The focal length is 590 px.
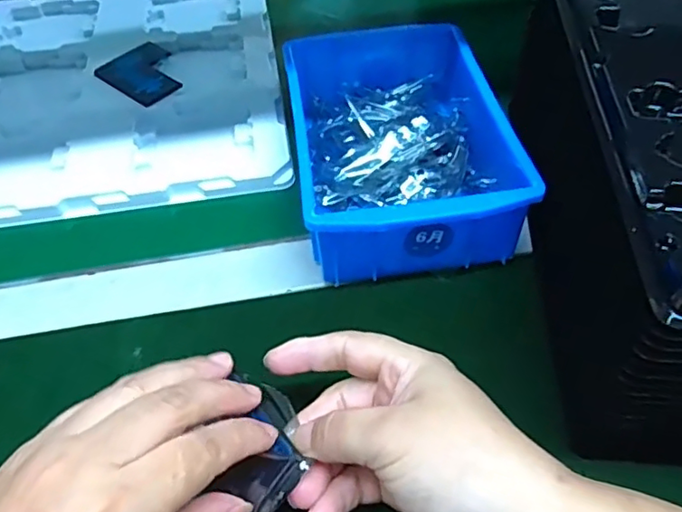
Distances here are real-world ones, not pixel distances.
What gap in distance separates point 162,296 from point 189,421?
0.533 feet

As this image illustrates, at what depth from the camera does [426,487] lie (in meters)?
0.204

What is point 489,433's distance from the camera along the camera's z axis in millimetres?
211

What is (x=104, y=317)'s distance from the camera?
359 millimetres

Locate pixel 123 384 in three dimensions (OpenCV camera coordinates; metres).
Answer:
(-0.084, 0.050, 0.228)

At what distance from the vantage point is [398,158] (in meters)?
0.399

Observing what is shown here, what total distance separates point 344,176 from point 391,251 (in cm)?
7.3

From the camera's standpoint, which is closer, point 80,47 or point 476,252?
point 476,252

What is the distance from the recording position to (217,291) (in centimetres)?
36.9

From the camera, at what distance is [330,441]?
0.231 m

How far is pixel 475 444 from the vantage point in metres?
0.208

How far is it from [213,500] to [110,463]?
0.180 ft

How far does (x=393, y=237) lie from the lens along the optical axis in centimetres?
33.9

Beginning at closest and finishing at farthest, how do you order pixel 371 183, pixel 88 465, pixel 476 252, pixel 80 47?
pixel 88 465
pixel 476 252
pixel 371 183
pixel 80 47

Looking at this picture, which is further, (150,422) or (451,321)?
(451,321)

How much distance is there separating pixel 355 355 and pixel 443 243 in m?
0.114

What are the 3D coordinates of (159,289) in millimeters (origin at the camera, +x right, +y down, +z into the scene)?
(-114, 21, 372)

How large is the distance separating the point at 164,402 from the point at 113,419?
0.69 inches

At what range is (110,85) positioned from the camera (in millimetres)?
501

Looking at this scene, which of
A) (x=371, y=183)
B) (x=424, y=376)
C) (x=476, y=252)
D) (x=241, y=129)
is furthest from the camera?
(x=241, y=129)

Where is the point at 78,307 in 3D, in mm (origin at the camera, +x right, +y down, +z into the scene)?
(-162, 32, 366)

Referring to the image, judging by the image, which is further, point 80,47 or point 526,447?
point 80,47

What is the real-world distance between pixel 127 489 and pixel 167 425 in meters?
0.027
